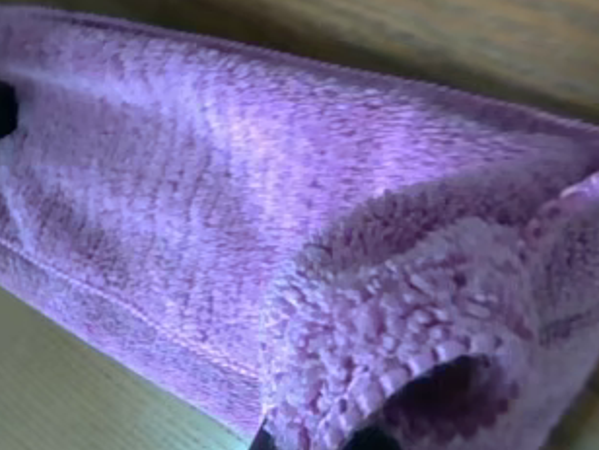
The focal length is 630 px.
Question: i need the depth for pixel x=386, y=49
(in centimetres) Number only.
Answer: 16.2

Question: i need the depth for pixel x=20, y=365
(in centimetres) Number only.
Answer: 24.8

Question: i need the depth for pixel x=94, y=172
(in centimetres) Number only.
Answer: 20.0

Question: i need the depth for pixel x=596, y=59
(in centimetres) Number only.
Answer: 13.8

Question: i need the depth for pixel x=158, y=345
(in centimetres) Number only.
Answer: 19.2

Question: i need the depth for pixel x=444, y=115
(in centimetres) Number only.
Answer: 14.4

